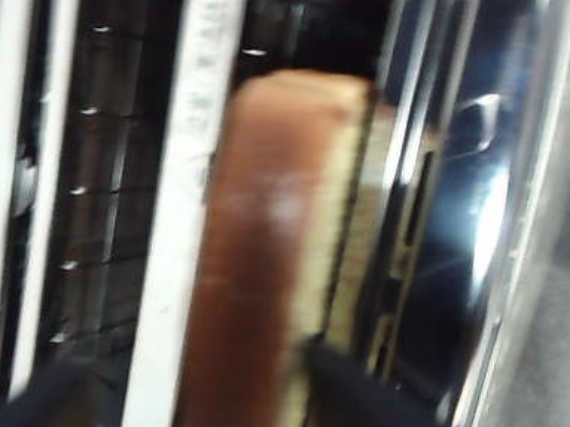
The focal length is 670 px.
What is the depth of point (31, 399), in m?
0.103
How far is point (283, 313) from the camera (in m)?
0.129
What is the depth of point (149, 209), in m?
0.244
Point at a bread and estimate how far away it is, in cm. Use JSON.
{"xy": [286, 176], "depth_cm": 12.8}
